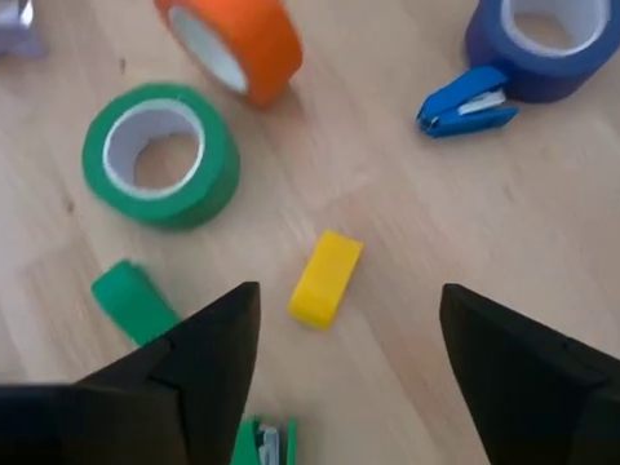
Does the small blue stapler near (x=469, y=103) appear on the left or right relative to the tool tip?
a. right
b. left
a.
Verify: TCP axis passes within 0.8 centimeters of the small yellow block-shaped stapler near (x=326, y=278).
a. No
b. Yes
a.
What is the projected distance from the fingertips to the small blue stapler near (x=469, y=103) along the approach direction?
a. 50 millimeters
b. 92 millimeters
b.
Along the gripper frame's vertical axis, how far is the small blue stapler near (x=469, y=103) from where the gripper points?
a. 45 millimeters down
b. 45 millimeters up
b.
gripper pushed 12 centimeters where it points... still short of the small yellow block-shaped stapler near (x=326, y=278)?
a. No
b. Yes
a.
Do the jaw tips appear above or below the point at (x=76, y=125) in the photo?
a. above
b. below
b.
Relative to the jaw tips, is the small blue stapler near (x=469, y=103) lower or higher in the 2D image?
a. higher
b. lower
a.
